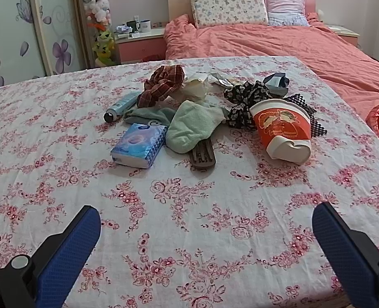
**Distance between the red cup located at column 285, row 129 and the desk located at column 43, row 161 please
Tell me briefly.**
Around 34.4cm, point to point.

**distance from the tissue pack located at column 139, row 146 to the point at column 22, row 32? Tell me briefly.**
About 152.9cm, straight-line.

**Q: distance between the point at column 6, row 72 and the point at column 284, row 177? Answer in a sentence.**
I'd say 148.5cm.

